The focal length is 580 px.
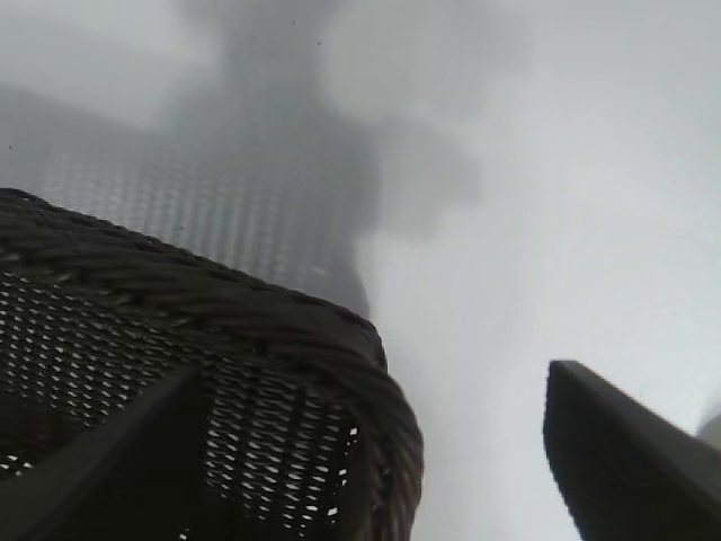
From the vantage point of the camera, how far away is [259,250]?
1.112 ft

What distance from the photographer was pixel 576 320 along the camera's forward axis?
11.92 inches

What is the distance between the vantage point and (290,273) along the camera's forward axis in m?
0.335

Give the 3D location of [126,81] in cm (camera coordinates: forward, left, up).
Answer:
(35.0, 14.3, 10.6)

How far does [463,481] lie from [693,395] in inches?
4.88

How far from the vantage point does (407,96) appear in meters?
0.325

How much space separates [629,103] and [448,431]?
7.75 inches

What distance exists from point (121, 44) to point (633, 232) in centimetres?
31.1

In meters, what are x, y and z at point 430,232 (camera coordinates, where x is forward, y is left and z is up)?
(0.320, -0.037, 0.014)

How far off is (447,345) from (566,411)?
8.12 inches

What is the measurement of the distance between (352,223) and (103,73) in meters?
0.177

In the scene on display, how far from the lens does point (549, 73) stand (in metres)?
0.310

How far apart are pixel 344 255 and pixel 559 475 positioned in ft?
0.737

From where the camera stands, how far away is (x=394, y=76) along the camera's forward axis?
0.327 metres

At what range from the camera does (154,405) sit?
0.320 ft

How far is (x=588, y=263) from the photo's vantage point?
303mm

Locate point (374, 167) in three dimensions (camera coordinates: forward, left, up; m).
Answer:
(0.327, -0.006, 0.051)

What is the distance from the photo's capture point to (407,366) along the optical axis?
1.050 feet
